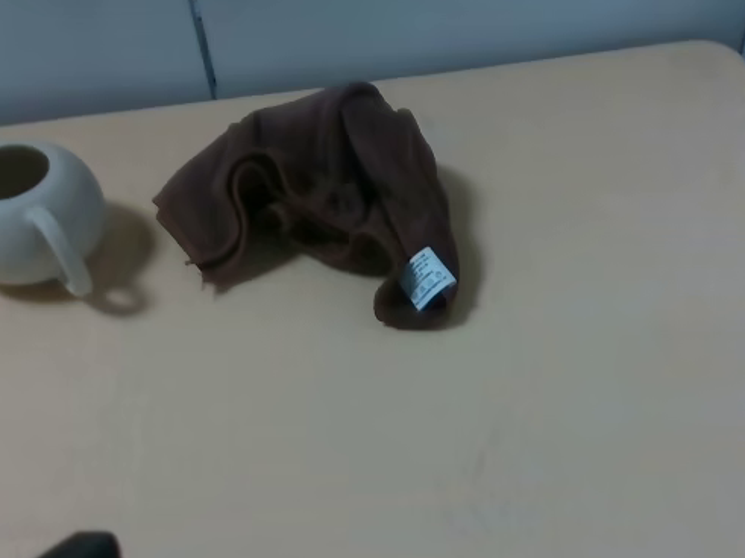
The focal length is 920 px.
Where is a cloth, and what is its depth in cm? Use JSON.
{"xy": [317, 194], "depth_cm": 52.3}
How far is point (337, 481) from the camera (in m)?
0.444
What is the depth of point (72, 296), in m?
0.525
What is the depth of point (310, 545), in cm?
42.1
